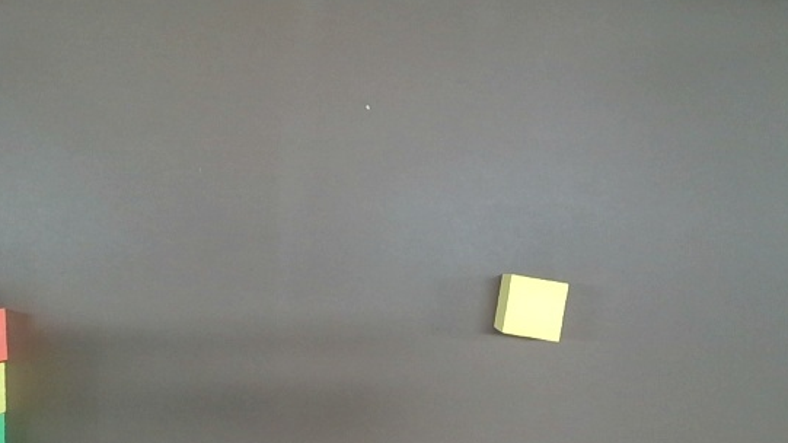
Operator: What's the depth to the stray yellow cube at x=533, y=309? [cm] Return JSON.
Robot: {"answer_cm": 58.7}
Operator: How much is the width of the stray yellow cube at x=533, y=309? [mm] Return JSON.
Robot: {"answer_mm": 71}
